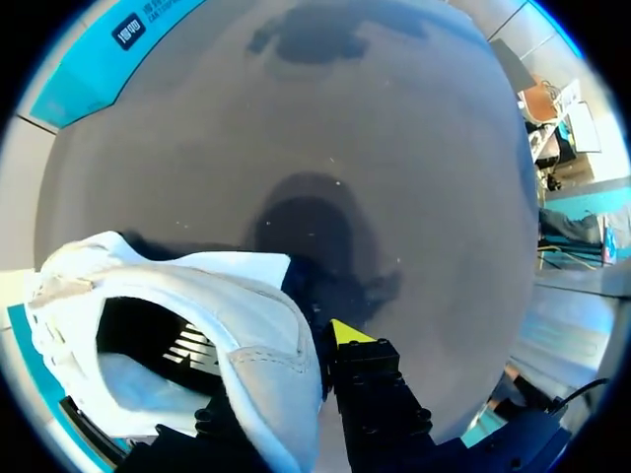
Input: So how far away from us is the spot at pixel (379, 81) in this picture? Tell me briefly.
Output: The camera is 155mm from the spot at pixel (379, 81).
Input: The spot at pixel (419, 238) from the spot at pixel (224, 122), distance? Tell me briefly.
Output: About 192mm, straight-line.
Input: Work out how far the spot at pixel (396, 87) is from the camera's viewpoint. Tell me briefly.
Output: Roughly 157mm.
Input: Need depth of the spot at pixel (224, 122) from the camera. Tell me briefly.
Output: Around 147mm.
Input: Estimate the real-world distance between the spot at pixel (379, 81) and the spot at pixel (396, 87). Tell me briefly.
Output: 19mm or so.
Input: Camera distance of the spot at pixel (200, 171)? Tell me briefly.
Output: I'd estimate 146mm.
